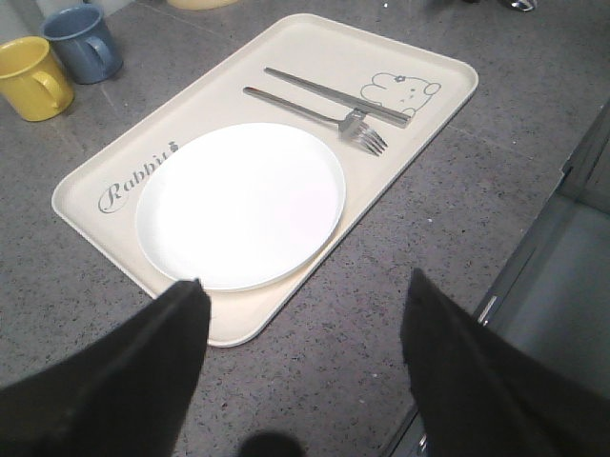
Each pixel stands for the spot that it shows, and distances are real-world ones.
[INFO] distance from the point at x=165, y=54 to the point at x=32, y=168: 8.5 inches.
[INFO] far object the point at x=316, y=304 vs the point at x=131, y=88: The point at x=131, y=88.
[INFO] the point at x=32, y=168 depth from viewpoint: 19.7 inches.
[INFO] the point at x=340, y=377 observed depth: 12.5 inches.
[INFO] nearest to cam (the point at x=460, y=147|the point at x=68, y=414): The point at x=68, y=414.
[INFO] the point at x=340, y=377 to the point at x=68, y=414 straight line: 10.8 inches.
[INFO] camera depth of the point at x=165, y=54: 23.7 inches.
